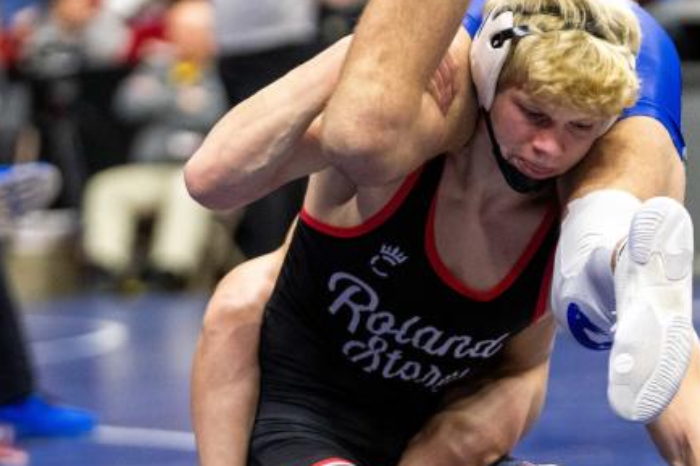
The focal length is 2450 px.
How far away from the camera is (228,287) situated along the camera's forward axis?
403 cm

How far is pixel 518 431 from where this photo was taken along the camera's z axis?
3.99 metres

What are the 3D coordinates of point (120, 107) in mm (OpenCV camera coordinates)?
(-1280, -702, 13733)

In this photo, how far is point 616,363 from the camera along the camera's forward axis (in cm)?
304

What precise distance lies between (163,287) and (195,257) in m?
0.24

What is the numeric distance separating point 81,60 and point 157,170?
4.01 feet

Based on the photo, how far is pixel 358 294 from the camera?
12.3 ft

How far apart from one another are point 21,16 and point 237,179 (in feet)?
38.0

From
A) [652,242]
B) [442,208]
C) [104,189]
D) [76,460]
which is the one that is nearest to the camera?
[652,242]

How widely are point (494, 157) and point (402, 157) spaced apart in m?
0.24

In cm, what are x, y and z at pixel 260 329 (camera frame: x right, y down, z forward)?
(-14, 16, 398)

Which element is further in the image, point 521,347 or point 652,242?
point 521,347

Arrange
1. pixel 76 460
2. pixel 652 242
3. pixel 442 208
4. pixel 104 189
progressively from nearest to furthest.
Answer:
pixel 652 242, pixel 442 208, pixel 76 460, pixel 104 189

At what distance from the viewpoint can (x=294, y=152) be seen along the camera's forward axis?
347 cm

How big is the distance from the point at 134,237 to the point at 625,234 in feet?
34.1

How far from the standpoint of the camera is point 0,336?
23.1 ft

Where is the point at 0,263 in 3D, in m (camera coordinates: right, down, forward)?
(-1.01, 0.09, 7.16)

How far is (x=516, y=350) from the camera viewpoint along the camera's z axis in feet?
13.2

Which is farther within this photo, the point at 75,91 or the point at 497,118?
the point at 75,91

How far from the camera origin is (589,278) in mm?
3223

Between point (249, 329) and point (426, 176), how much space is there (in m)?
0.50

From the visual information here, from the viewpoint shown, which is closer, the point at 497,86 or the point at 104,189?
the point at 497,86

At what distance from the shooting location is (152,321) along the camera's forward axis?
36.4ft
